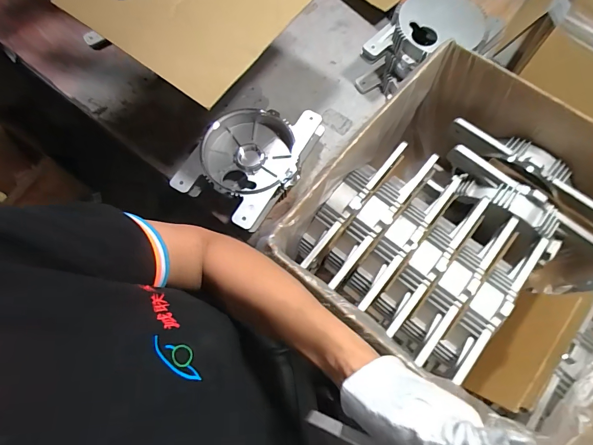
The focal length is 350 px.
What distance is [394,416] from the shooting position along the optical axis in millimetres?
198

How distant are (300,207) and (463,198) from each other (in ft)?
0.977

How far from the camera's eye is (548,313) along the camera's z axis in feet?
1.690

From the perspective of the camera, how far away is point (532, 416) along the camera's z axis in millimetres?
428

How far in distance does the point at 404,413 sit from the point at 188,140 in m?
0.677

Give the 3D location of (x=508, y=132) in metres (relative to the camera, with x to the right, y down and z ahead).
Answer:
(0.335, -0.142, 0.559)

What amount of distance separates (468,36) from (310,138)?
0.382 meters

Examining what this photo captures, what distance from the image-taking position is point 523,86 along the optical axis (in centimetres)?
49.7

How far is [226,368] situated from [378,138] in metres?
0.404

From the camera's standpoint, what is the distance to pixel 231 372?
280 millimetres

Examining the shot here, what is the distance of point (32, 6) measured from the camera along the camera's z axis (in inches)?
33.64

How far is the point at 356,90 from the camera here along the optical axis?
823mm

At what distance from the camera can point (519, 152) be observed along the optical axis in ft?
1.833

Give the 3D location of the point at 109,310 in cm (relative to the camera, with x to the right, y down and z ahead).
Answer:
(-11.6, 5.4, 22.0)

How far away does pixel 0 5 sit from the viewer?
0.876 metres

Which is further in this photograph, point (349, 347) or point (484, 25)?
point (484, 25)

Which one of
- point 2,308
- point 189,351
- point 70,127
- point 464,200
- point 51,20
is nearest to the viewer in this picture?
point 2,308

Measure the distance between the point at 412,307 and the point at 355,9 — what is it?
2.586 feet

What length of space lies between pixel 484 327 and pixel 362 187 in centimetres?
25.1

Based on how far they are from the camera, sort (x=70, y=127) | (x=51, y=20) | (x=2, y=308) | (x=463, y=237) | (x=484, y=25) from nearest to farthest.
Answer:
(x=2, y=308), (x=463, y=237), (x=484, y=25), (x=51, y=20), (x=70, y=127)

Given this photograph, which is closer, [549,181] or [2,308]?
[2,308]

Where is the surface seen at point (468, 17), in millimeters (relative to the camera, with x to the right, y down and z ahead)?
(355, -424, 732)

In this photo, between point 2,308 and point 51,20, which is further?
point 51,20
